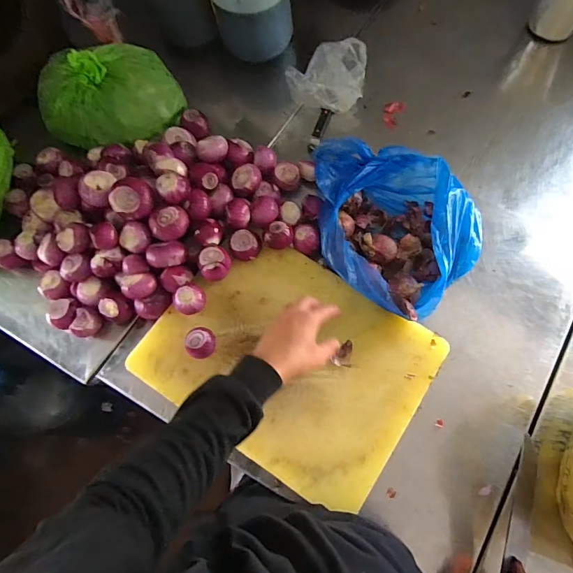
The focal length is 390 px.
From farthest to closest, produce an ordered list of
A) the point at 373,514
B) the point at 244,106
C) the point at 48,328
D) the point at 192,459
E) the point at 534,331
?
the point at 244,106 > the point at 48,328 > the point at 534,331 > the point at 373,514 > the point at 192,459

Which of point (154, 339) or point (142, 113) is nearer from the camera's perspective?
point (154, 339)

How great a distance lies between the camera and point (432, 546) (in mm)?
496

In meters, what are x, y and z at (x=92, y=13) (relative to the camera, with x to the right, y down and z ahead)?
(-0.339, -0.485, 0.787)

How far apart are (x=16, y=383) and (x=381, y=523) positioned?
3.088 feet

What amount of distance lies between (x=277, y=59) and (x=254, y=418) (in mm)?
770

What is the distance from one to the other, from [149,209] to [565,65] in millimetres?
961

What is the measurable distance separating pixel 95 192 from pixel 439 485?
66.3 cm

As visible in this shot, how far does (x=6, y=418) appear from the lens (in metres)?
1.097

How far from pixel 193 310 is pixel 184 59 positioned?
579mm

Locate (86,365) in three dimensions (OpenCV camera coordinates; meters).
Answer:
(-0.304, 0.126, 0.647)

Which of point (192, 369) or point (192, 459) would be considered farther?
point (192, 369)

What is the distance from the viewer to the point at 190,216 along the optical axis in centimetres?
64.3

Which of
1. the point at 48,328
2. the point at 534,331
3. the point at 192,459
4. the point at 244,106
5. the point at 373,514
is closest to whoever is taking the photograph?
the point at 192,459

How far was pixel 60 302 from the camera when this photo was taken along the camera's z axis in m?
0.653

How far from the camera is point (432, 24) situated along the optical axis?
2.790ft

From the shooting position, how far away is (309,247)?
64.4cm

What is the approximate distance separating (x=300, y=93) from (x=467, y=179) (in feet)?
1.132

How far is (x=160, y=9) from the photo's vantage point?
2.669ft

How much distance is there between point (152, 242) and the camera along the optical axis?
2.078 feet

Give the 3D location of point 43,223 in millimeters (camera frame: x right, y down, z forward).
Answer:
(-386, -99, 698)

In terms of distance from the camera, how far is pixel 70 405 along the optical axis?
1.152m

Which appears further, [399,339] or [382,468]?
[399,339]
